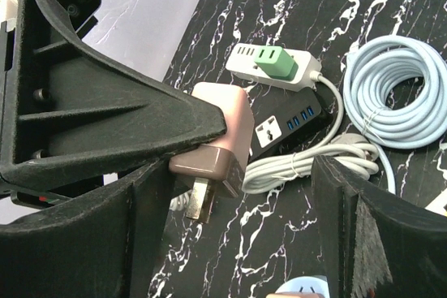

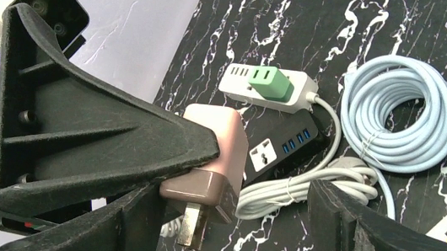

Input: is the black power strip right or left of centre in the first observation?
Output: right
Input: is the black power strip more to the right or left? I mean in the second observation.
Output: right
